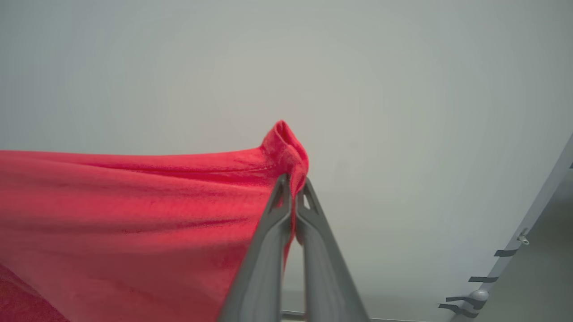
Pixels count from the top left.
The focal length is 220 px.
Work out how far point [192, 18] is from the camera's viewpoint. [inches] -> Estimated at 13.6 inches.
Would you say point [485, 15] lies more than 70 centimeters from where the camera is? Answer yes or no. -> no
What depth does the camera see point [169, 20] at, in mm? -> Approximately 349 millimeters.
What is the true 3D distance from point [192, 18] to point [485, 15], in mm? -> Around 460 millimeters, point to point.
